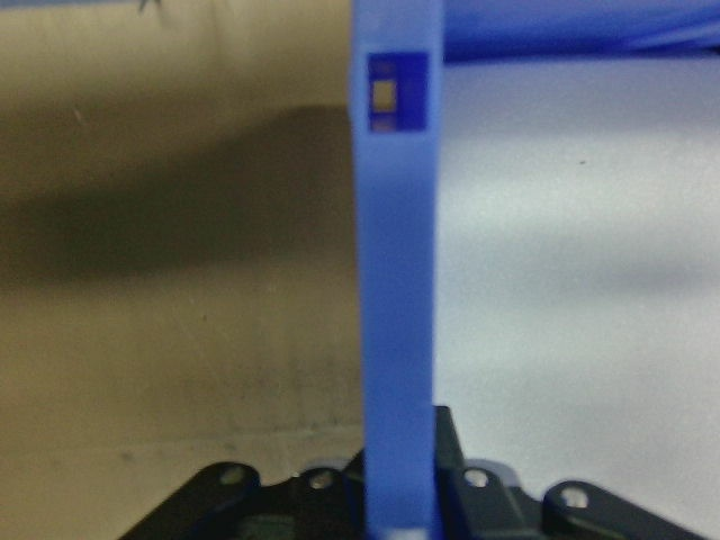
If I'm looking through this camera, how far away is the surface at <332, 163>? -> 0.249 m, roughly.
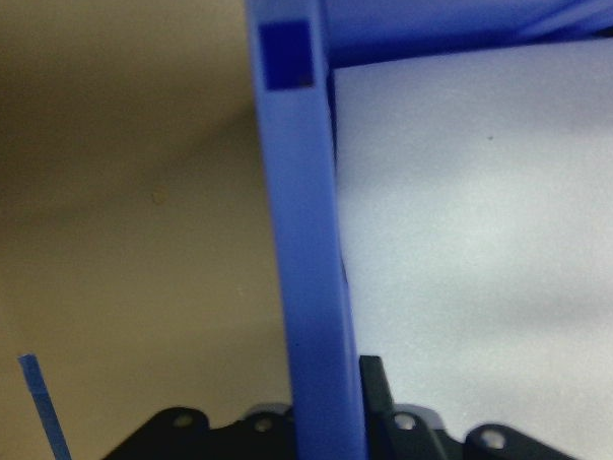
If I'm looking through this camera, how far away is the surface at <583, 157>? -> 0.199 m, roughly.
